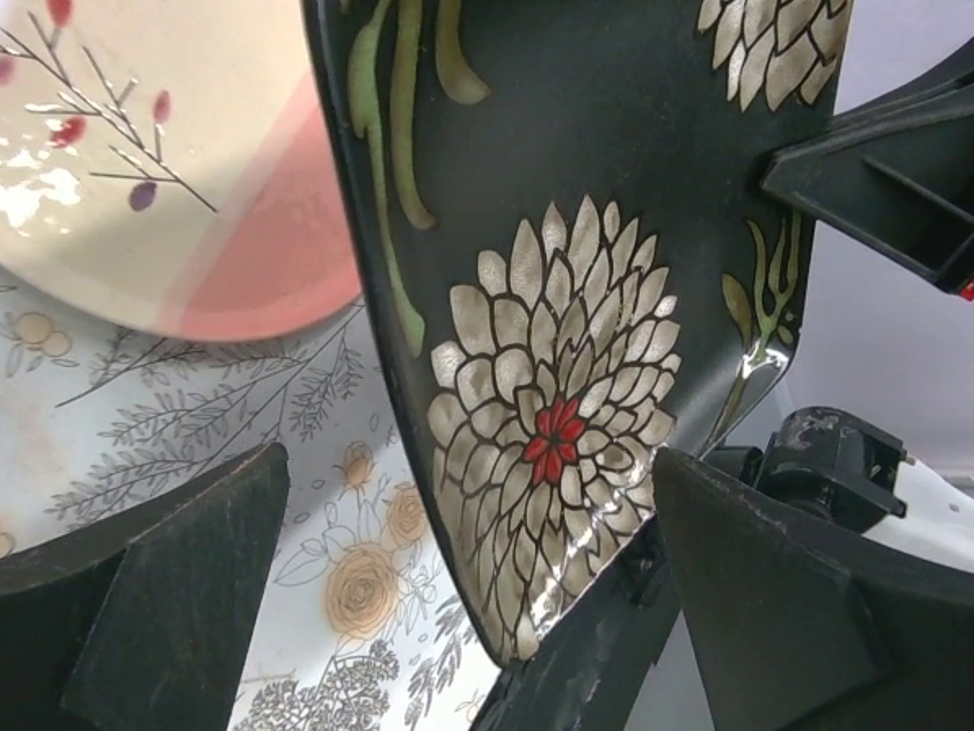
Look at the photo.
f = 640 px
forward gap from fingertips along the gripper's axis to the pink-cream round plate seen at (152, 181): 110 millimetres
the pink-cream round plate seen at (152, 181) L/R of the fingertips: Left
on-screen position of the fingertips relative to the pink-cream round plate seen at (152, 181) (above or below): Below
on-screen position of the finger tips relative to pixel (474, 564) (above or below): Above
